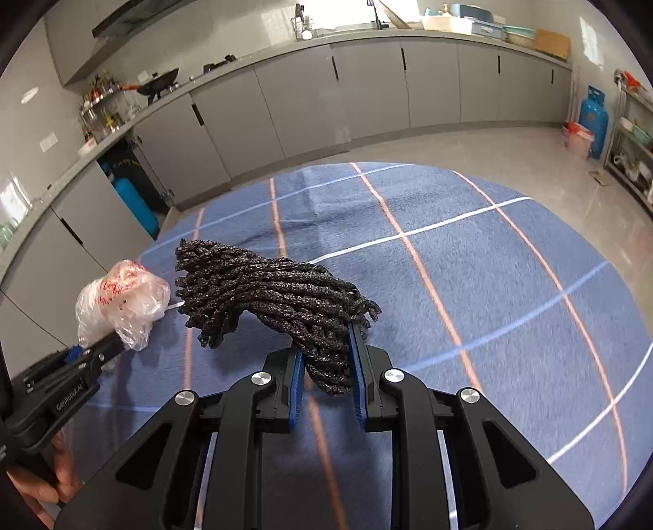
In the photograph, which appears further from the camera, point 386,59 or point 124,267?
point 386,59

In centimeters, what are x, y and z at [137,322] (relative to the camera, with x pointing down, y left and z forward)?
(4.1, 13.9, 14.9)

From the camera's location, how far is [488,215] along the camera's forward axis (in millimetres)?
169

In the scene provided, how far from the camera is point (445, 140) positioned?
1.403 meters

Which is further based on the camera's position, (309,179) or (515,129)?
(515,129)

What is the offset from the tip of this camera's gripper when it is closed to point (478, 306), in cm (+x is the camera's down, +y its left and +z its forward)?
(-1.3, -9.5, 0.4)

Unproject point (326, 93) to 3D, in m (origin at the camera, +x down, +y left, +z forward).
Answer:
(-0.989, -0.019, 1.182)

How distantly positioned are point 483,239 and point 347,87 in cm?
142.9

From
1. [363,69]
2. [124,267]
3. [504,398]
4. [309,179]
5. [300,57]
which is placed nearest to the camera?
[504,398]

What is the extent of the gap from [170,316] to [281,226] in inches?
4.93

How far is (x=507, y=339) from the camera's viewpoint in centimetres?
11.5

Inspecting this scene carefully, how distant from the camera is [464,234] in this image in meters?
0.166

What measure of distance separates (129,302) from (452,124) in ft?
6.396

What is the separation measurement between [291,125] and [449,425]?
1544 millimetres

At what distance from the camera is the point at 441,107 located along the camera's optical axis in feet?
4.288

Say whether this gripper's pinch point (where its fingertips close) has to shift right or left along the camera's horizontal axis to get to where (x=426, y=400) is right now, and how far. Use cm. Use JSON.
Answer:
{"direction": "right", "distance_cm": 2.9}

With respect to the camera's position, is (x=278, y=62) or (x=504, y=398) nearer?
(x=504, y=398)

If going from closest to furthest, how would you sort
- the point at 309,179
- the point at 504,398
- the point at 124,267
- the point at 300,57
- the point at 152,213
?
the point at 504,398
the point at 124,267
the point at 309,179
the point at 300,57
the point at 152,213

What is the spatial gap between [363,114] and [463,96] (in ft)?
2.530

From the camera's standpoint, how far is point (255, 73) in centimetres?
101.2

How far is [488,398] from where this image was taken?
0.100m

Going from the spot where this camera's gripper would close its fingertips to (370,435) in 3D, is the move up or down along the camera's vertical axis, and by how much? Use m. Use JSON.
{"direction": "down", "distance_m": 0.050}

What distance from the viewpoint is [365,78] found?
1.132m

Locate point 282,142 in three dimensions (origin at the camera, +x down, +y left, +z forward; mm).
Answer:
(-759, 246, 1379)

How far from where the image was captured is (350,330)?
9.9 cm

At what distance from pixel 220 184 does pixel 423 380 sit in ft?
5.454

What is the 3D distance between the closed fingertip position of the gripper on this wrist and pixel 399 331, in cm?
4.4
